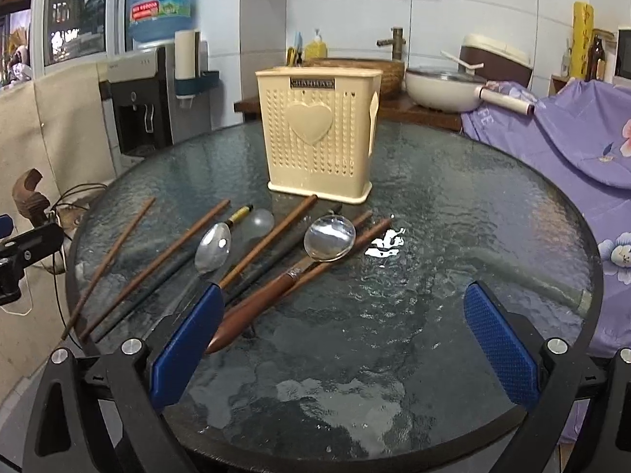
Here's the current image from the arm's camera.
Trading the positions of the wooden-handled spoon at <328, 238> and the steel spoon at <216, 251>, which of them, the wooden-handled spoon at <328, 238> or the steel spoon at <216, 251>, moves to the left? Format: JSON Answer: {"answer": "the wooden-handled spoon"}
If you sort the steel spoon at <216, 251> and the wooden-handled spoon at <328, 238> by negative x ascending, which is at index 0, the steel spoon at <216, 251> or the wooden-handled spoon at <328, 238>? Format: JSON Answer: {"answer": "the wooden-handled spoon"}
